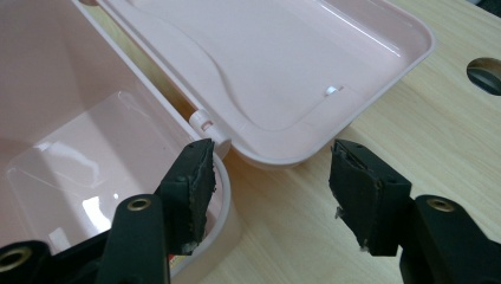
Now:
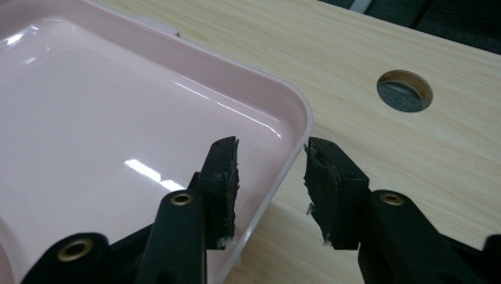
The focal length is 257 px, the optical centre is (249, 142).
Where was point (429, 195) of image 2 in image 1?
[489, 160]
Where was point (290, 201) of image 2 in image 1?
[367, 132]
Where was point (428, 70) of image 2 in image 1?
out of view
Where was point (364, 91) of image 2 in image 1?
[453, 68]
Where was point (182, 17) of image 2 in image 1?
out of view
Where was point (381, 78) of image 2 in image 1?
[472, 62]
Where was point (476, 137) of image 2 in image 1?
out of view
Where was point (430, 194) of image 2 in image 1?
[491, 159]
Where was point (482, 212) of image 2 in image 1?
out of view
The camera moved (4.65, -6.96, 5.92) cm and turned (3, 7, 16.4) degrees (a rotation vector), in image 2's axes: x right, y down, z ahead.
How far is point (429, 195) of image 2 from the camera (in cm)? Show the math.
In image 1: (489, 160)
Lens distortion: small
With the camera's turn undone = (489, 160) rotated by (-3, -7, -16.4) degrees = (434, 113)
Parallax in y = 113 − 195 = -82 px
Pixels from centre = 113 − 142 = -29 px
Depth = (focal length × move down − pixels from centre × move ahead) ÷ parallax = (257 × (-6.96) − (-29) × 5.92) ÷ (-82) = (-1788.72 − (-171.68)) ÷ (-82) = -1617.04 ÷ (-82) = 19.7 cm
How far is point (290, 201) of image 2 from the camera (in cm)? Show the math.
In image 1: (367, 132)
Lens distortion: small
With the camera's turn undone = (367, 132) rotated by (-3, -7, -16.4) degrees = (326, 118)
Parallax in y = 118 − 201 = -83 px
Pixels from centre = 118 − 142 = -24 px
Depth = (focal length × move down − pixels from centre × move ahead) ÷ parallax = (257 × (-6.96) − (-24) × 5.92) ÷ (-83) = (-1788.72 − (-142.08)) ÷ (-83) = -1646.64 ÷ (-83) = 19.8 cm
